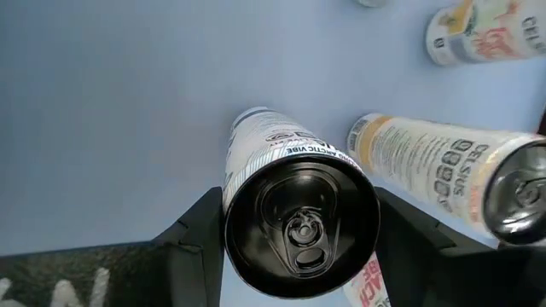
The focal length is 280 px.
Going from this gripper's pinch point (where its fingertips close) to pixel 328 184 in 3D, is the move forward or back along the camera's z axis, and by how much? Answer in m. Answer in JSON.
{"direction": "back", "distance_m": 0.020}

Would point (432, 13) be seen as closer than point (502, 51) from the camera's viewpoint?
No

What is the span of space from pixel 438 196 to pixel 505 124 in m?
0.225

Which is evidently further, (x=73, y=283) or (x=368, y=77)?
(x=368, y=77)

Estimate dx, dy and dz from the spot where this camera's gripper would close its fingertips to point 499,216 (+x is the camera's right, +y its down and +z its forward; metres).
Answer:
(0.096, 0.011, 0.021)

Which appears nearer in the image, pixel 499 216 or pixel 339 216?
pixel 339 216

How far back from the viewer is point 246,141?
0.127 metres

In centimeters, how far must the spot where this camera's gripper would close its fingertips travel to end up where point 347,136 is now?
17.1

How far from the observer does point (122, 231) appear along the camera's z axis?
0.236 m

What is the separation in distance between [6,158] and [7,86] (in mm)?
54

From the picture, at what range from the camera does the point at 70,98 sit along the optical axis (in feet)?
0.696

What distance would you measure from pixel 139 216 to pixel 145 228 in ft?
0.040

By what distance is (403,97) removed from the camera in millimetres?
273

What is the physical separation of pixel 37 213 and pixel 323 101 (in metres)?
0.259

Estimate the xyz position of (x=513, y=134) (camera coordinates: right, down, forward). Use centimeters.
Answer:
(11.7, -1.0, 13.5)

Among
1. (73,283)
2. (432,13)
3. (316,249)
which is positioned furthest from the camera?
(432,13)

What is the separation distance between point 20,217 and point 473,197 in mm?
316

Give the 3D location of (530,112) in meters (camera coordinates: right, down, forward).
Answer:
(0.281, -0.046, 0.303)

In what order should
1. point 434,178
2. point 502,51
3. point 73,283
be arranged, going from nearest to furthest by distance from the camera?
point 73,283, point 434,178, point 502,51

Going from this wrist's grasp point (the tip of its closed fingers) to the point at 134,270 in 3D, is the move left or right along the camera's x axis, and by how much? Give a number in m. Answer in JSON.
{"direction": "left", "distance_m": 0.029}

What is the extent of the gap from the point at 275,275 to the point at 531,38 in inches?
8.58

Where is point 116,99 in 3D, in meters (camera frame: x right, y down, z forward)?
(-0.128, -0.044, 0.219)

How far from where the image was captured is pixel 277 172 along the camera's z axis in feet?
0.283

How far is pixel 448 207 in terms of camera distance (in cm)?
15.0

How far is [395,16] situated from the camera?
25.1cm

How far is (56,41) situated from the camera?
203 millimetres

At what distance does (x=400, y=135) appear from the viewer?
0.195 meters
